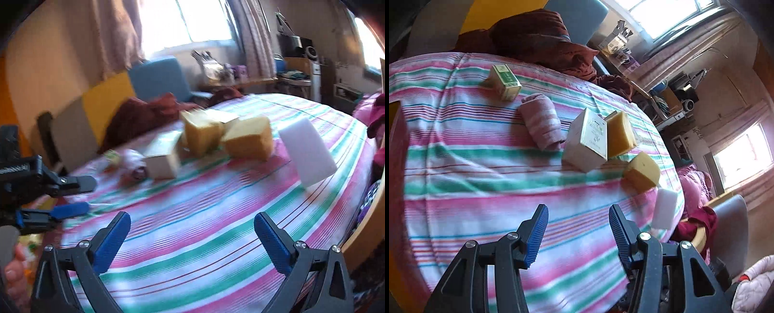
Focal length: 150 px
(1) Of the rolled pink towel at [542, 120] and the striped tablecloth at [473, 172], which one is farther from the camera?
Solution: I think the rolled pink towel.
(2) Which is farther out, the yellow sponge at [621, 134] or the white carton at [586, 141]?
Solution: It's the yellow sponge.
(3) Tell me the distance between the camera and pixel [634, 50].
Solution: Close to 1058 mm.
